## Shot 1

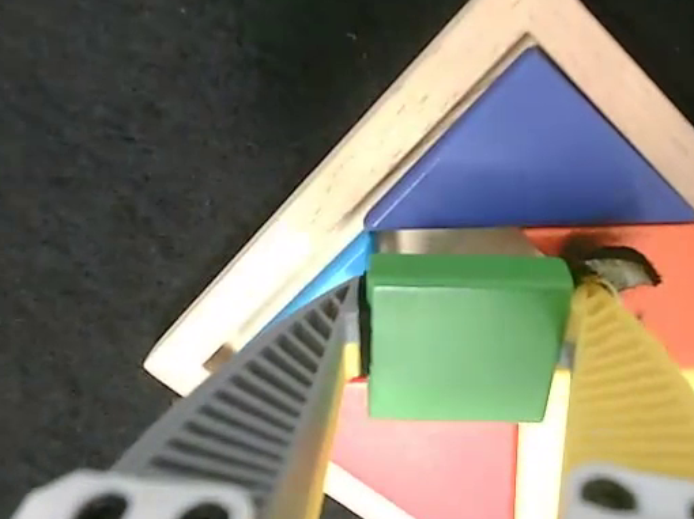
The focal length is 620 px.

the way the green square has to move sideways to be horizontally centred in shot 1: left.
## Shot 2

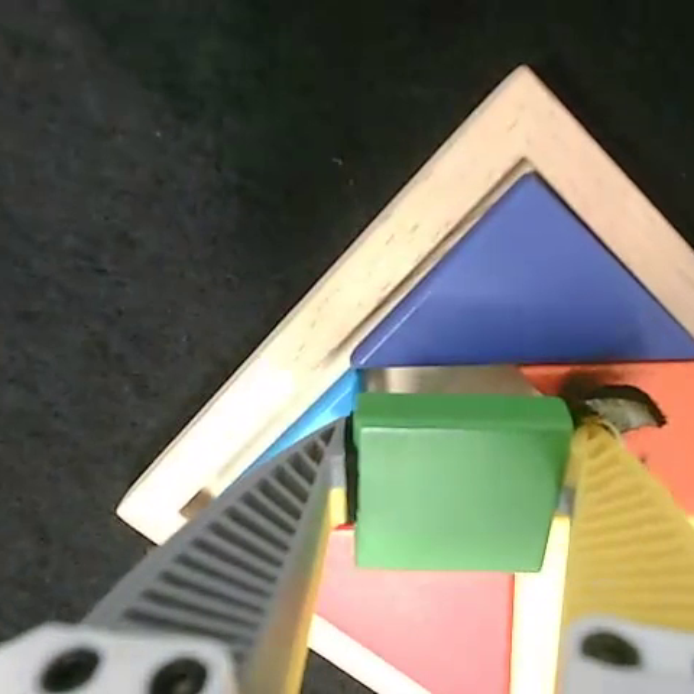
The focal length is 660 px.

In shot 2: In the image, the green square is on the right.
